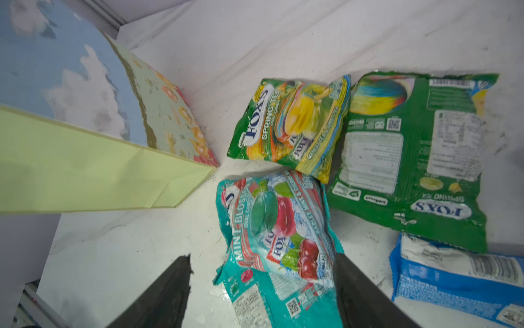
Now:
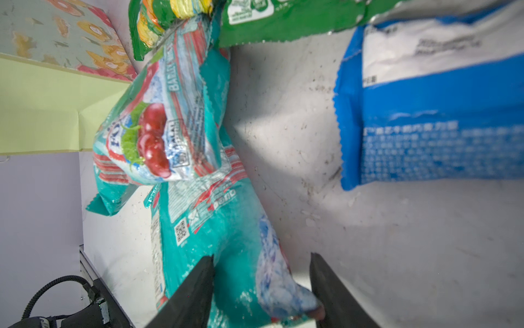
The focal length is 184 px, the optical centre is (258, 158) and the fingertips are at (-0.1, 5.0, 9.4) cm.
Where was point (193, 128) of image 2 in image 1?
[332, 260]
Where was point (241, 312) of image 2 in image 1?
out of view
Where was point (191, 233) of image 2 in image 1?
[302, 310]
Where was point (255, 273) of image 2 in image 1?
out of view
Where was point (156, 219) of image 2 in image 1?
[253, 292]
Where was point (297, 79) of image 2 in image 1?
[358, 228]
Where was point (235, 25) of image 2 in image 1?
[335, 195]
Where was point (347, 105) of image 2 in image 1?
[394, 262]
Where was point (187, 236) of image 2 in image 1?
[300, 311]
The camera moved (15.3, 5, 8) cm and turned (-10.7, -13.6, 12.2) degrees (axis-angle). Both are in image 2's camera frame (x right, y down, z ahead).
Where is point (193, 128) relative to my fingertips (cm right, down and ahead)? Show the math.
Match in image 1: (332, 260)
Lens distortion: small
Corrected for the turn = (332, 260) rotated by (10.7, 13.6, -12.2) degrees = (399, 207)
Shift in x = 399 − 193 = 206 px
Pixels from centre = 399 − 258 = 141 px
Depth = (focal length × move right − pixels from centre × move ahead) / shift = (184 × 15.3 − 141 × 8) / 206 = (2815.2 − 1128) / 206 = 1687.2 / 206 = 8.2 cm
Right of the camera = (x − centre x) × depth / focal length = (193 − 258) × 8.2 / 184 = -2.9 cm
Down from the camera = (y − centre y) × depth / focal length = (128 − 158) × 8.2 / 184 = -1.3 cm
Offset = (right, down, depth) − fingertips = (-2.9, -1.3, 8.2) − (-0.1, 5.0, 9.4) = (-2.8, -6.3, -1.2) cm
Would the fingertips close on that exact spot? no
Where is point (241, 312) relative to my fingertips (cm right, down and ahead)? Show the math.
Match in image 1: out of view, so can't triangulate
Depth ≈ 7.7 cm
Right of the camera ≈ -0.7 cm
Down from the camera ≈ 6.0 cm
Offset = (right, down, depth) − fingertips = (-0.7, 6.0, 7.7) − (-0.1, 5.0, 9.4) = (-0.6, 1.0, -1.7) cm
Would the fingertips close on that exact spot? yes
